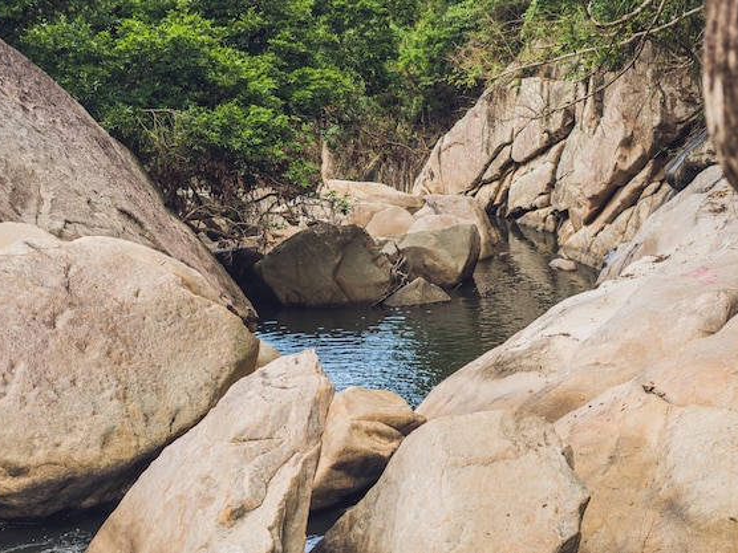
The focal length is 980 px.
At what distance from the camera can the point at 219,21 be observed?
2118 centimetres

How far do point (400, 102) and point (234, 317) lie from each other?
23092 mm

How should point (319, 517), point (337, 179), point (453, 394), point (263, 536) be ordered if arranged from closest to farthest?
point (263, 536) < point (319, 517) < point (453, 394) < point (337, 179)

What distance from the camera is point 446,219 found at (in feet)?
84.4

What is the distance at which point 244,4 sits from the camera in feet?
69.8

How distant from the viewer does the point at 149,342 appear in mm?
9389

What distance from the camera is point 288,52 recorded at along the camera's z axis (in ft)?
72.0

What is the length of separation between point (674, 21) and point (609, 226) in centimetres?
1634

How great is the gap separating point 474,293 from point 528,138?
46.4ft

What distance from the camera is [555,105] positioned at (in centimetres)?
3352

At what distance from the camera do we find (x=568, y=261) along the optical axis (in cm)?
2575

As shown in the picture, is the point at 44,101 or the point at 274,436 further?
the point at 44,101

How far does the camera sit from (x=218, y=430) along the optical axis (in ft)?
25.3

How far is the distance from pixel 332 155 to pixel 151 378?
3461cm

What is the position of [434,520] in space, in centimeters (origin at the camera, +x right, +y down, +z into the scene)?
(46, 169, 682)

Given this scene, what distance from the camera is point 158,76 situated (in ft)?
62.8

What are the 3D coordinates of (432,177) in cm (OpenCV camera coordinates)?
(267, -422, 4166)

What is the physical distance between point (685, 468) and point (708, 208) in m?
10.3

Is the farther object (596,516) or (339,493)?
(339,493)

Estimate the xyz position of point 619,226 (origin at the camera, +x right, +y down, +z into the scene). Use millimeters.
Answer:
(6645, -1340, 26192)

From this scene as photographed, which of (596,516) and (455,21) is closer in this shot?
(596,516)

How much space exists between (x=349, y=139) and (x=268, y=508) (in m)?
20.2

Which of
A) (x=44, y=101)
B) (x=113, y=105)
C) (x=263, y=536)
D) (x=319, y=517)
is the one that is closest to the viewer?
(x=263, y=536)
